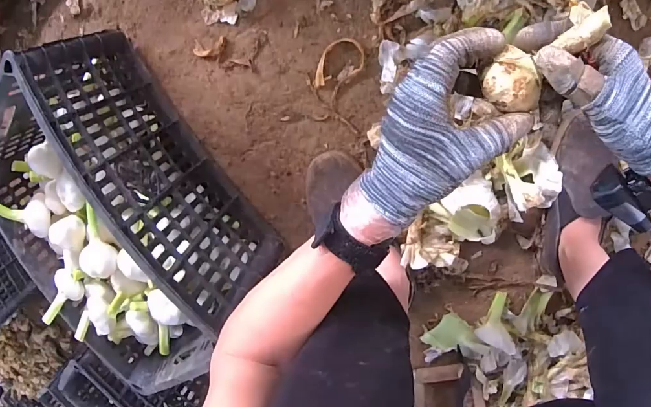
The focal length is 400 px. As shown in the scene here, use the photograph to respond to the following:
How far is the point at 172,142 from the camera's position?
557 mm

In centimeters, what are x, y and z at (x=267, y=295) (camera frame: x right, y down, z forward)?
(-5.0, 7.5, 32.1)

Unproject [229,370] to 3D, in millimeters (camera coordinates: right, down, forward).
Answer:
(-90, 144, 318)

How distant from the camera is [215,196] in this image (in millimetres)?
565

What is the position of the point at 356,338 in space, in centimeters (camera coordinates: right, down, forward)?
(2.2, 11.9, 33.7)

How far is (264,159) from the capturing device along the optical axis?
1.841 feet

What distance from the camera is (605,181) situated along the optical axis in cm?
26.1

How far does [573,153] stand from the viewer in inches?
16.17

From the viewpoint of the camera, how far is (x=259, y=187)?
1.917 feet

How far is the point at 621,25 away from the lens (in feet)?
1.162

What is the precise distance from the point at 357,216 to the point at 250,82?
1.023 ft

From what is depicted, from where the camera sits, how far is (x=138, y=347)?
0.618m

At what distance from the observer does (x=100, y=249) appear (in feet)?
1.619

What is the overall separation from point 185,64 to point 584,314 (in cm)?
60.4

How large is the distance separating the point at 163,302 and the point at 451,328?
0.439 meters
